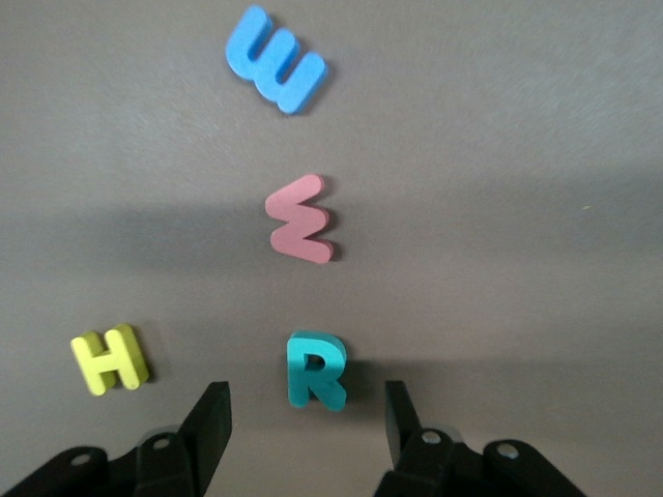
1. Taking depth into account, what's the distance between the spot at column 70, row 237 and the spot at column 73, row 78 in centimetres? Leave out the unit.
7.3
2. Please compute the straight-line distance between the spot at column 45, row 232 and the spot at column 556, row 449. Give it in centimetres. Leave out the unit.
25.6
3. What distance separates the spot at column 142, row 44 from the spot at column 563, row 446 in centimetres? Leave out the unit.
24.7
